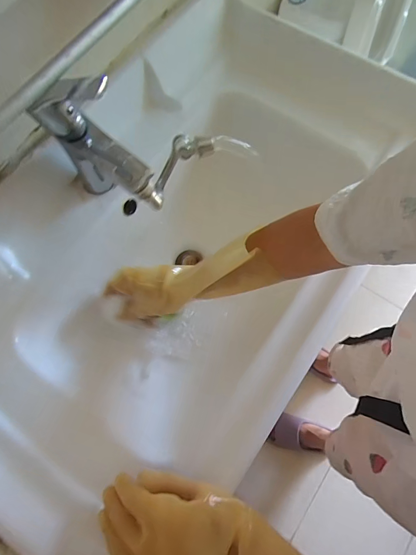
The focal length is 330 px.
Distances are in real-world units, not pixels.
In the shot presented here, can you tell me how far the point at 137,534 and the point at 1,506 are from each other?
16.4cm

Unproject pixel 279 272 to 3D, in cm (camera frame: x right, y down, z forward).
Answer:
(8.0, -0.6, 37.7)

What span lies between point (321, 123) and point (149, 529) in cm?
59.2

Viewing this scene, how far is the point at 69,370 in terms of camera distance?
1.530 feet

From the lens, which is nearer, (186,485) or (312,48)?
(186,485)

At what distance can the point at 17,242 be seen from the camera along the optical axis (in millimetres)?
476

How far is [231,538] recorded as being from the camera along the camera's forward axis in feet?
1.05

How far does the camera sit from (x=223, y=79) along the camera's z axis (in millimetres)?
561

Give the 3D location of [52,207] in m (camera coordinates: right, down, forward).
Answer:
(-0.226, -0.103, 0.486)

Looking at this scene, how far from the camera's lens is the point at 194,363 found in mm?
542

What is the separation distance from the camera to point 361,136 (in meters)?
0.54

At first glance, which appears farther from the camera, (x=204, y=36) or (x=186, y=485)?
(x=204, y=36)

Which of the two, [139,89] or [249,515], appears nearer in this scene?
[249,515]

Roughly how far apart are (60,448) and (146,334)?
196 millimetres

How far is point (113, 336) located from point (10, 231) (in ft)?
0.69

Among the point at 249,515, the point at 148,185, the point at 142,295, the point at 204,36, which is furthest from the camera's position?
the point at 204,36

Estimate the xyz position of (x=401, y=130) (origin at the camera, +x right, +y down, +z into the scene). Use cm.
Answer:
(30.1, -22.8, 51.7)

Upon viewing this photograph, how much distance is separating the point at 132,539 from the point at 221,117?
0.59 meters

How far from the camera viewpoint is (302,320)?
0.46 meters

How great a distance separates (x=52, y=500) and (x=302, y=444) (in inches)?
35.09

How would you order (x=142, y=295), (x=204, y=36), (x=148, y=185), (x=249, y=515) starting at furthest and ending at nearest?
1. (x=204, y=36)
2. (x=142, y=295)
3. (x=148, y=185)
4. (x=249, y=515)

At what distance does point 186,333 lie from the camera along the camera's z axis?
56.6 centimetres

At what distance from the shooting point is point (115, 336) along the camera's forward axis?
1.725 feet
